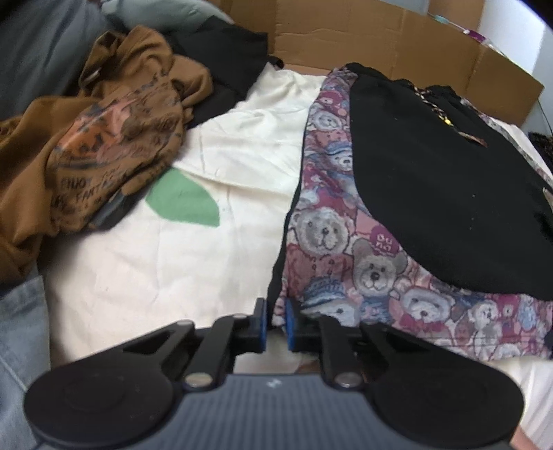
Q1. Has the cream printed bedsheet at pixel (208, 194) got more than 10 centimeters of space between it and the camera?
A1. Yes

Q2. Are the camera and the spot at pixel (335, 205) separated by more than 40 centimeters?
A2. No

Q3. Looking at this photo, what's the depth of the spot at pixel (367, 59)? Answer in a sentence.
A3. The spot at pixel (367, 59) sits about 46.9 centimeters away.

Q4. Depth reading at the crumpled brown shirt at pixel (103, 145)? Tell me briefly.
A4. Looks like 18.5 centimeters.

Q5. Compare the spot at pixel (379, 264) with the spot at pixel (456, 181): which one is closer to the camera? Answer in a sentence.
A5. The spot at pixel (379, 264) sits closer.

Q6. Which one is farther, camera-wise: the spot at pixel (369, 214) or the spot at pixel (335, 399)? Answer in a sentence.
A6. It would be the spot at pixel (369, 214).

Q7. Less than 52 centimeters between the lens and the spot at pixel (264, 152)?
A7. Yes

